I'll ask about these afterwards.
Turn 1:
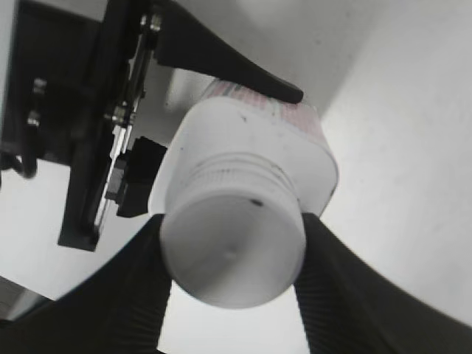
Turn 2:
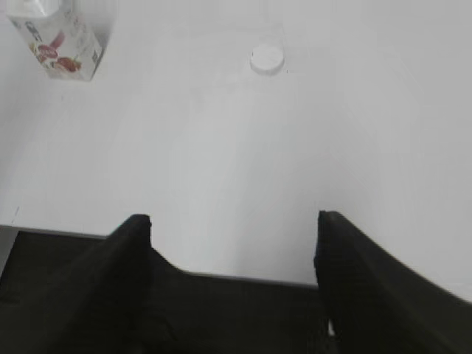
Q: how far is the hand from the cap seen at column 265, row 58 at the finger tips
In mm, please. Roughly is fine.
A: 341
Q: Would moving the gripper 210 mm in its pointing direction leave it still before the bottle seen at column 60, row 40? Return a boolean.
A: true
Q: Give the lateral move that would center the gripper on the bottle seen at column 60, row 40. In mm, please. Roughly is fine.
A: left 175
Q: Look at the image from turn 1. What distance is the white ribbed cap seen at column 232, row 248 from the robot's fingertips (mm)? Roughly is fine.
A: 28
